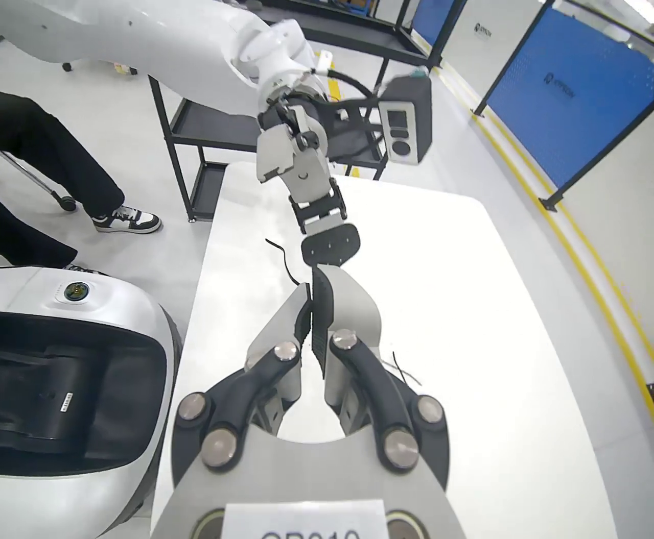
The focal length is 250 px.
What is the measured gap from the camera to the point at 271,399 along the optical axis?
7.4 cm

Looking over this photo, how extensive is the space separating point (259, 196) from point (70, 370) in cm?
56.2

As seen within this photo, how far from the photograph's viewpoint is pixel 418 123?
187 mm

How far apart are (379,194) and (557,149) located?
2.131m

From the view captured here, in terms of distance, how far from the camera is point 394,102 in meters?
0.179

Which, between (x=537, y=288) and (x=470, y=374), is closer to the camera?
(x=470, y=374)

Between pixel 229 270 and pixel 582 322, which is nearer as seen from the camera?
pixel 229 270

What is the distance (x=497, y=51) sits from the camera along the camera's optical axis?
6.525 ft

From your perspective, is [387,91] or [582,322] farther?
[582,322]

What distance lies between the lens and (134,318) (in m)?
0.512

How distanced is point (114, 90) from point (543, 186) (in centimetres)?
309.8

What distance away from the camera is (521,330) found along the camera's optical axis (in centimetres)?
41.1

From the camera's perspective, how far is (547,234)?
1.637 meters

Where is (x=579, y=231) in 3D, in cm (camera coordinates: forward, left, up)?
(162.8, -189.4, 34.1)

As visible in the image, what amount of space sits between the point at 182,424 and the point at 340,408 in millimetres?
49

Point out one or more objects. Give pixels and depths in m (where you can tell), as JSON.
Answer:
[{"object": "black rack", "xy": [194, 127], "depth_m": 0.776}, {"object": "thin black zip tie", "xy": [283, 251]}]

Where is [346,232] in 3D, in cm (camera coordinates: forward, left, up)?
(23.3, -2.6, 4.1)

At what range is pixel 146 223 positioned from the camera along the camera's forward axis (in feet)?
3.020
